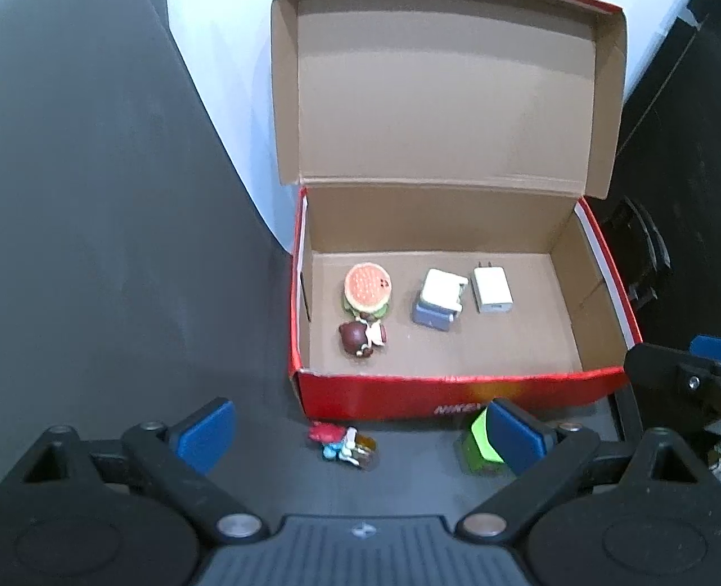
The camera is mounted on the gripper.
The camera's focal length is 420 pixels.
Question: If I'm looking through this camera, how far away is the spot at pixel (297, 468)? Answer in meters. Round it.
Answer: 0.36 meters.

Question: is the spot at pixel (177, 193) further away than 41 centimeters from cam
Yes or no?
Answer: No.

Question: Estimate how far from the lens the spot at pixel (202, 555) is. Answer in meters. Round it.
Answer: 0.05 meters.

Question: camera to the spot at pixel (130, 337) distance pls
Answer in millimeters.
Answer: 214 millimeters.

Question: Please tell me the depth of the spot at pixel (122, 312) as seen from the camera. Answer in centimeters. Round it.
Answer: 21 centimeters.

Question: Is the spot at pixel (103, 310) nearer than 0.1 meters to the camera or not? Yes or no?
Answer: No.

